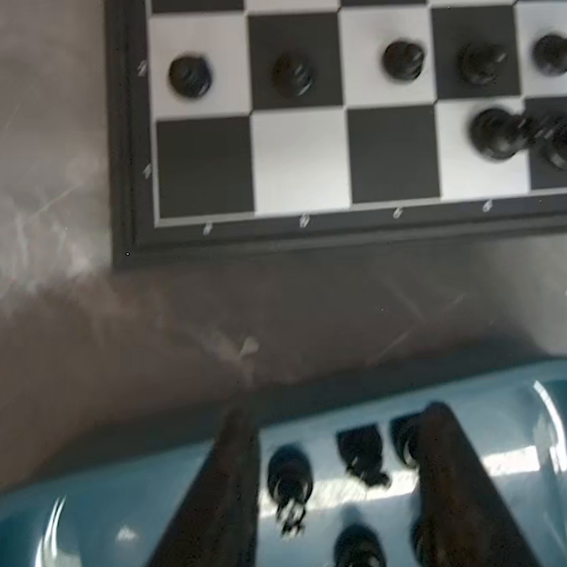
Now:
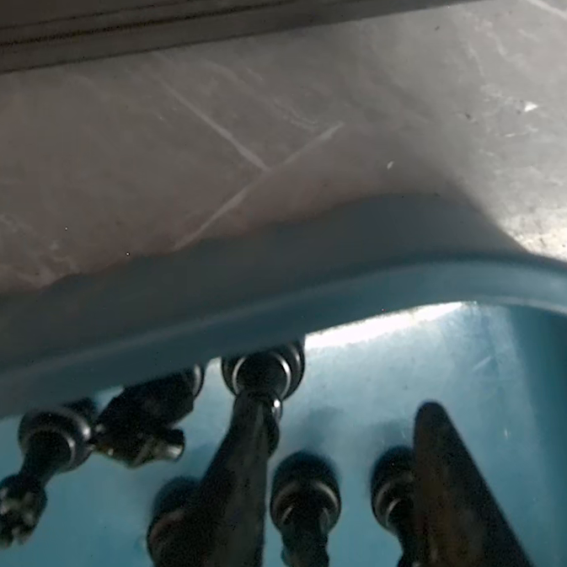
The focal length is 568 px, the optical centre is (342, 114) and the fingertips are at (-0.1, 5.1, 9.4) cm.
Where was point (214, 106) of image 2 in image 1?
[398, 281]
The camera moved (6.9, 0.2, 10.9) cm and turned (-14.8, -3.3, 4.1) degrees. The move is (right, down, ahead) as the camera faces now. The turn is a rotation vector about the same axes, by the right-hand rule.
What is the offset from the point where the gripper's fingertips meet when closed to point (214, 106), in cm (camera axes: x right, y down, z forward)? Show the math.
Match in image 1: (398, 281)
Lens distortion: small
Without the rotation = (398, 281) rotated by (14.8, 3.3, -4.1) degrees = (435, 125)
Parallax in x = 435 - 214 = 221 px
Pixels from centre = 435 - 342 = 93 px
Depth = (focal length * move right - pixels from centre * move ahead) / parallax = (568 * 6.9 - 93 * 10.9) / 221 = (3919.2 - 1013.7) / 221 = 2905.5 / 221 = 13.1 cm
Right of the camera = (x - centre x) * depth / focal length = (214 - 342) * 13.1 / 568 = -3.0 cm
Down from the camera = (y - centre y) * depth / focal length = (106 - 114) * 13.1 / 568 = -0.2 cm
From the fingertips = (right, down, depth) - fingertips = (-3.0, -0.2, 13.1) - (-0.1, 5.1, 9.4) = (-2.9, -5.3, 3.7) cm
Between the fingers? no
